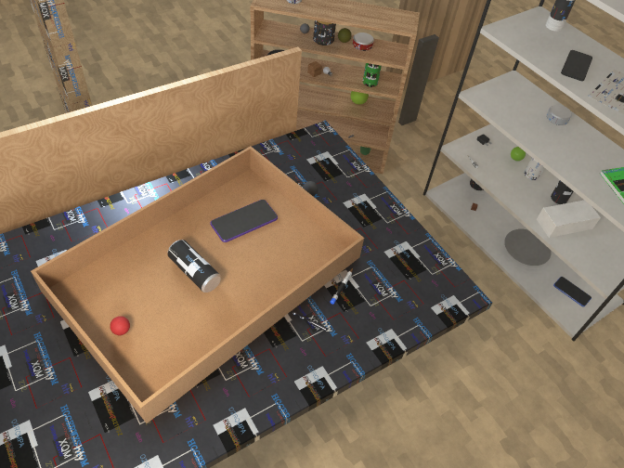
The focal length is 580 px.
Taking depth into account, the can at (194, 266) and pixel (296, 62) are 0.76 meters apart.
When the phone at (243, 220) and the ball at (120, 325) are compared by distance to the camera, the closer is the ball.
From the lens, the can at (194, 266) is about 1.27 meters away.
